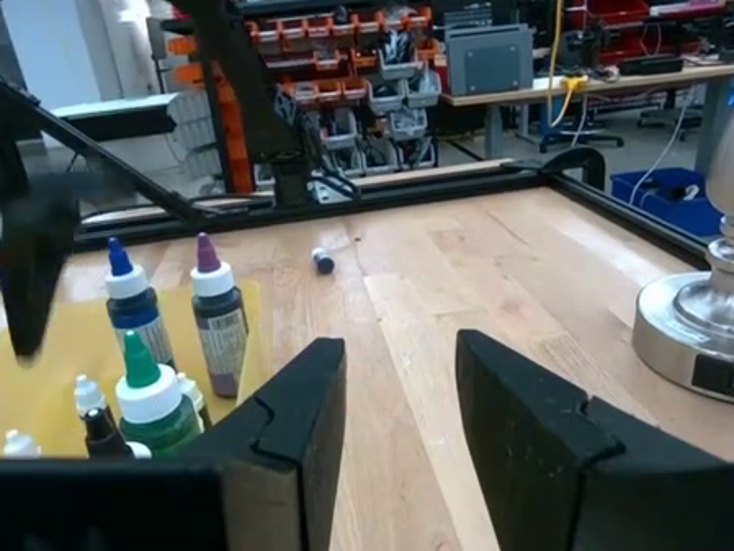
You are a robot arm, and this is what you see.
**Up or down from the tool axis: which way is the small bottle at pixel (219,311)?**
down

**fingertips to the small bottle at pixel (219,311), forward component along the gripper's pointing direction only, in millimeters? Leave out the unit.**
221

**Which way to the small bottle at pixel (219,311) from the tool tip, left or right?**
left

